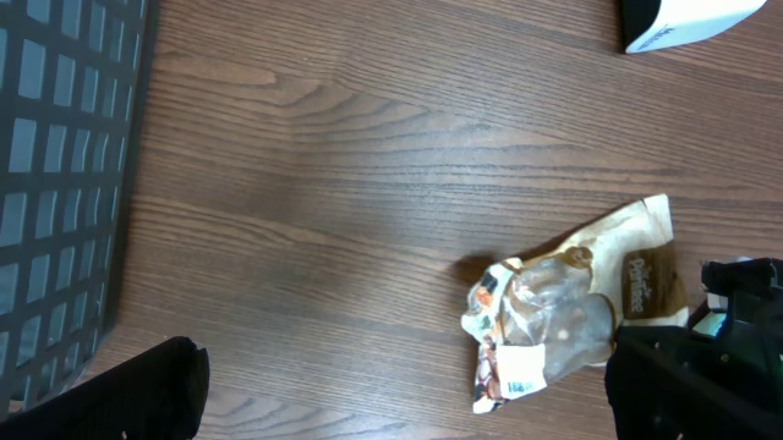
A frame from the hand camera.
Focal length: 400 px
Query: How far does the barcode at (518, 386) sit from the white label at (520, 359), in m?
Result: 0.023 m
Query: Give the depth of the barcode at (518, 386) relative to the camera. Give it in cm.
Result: 33.8 cm
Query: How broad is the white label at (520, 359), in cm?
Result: 3.8 cm
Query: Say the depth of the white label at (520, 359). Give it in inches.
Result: 13.3 in
